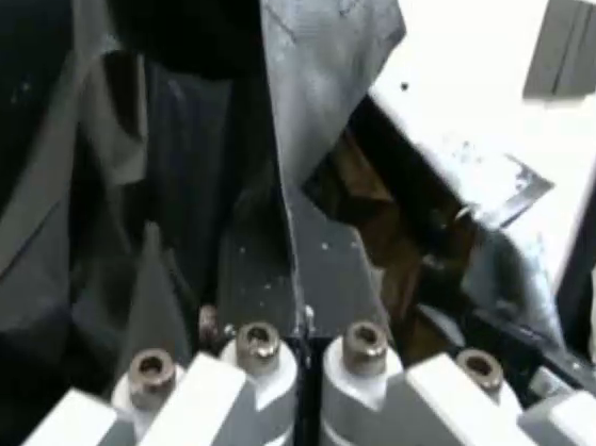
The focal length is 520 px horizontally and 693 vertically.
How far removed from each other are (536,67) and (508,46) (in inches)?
2.92

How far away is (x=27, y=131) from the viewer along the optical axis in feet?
0.765

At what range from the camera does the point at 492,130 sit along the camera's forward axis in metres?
0.597

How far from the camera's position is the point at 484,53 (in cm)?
53.2

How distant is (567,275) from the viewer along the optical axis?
0.916 metres

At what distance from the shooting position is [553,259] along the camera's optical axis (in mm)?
862

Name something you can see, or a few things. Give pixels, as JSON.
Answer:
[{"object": "film", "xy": [329, 40]}]

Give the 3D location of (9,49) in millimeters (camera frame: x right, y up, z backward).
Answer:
(-127, 58, -215)

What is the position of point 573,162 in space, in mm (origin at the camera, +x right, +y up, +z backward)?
(379, 64, -772)

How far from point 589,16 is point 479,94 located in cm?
19.0

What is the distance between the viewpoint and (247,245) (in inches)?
5.14

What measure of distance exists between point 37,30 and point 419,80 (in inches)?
13.66

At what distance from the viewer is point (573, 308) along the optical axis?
925mm

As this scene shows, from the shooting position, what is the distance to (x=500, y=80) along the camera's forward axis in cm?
57.0
